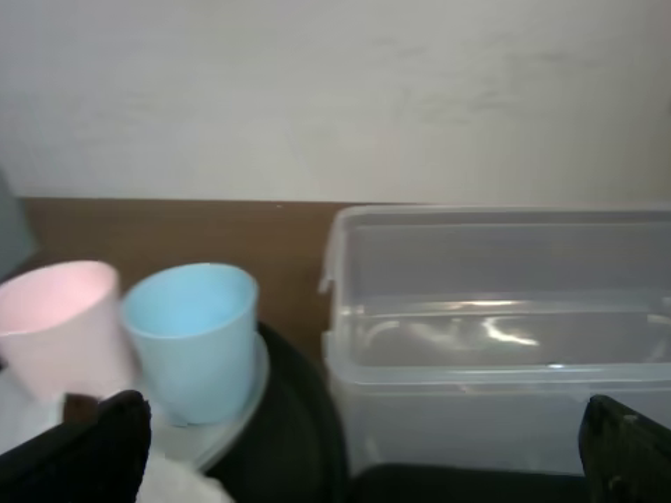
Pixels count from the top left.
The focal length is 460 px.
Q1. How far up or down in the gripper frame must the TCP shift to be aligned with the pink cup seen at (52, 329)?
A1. 7.4cm down

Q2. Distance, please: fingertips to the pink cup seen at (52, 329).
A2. ~23.4cm

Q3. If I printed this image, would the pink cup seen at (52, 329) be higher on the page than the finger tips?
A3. yes

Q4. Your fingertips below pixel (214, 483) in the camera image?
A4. no

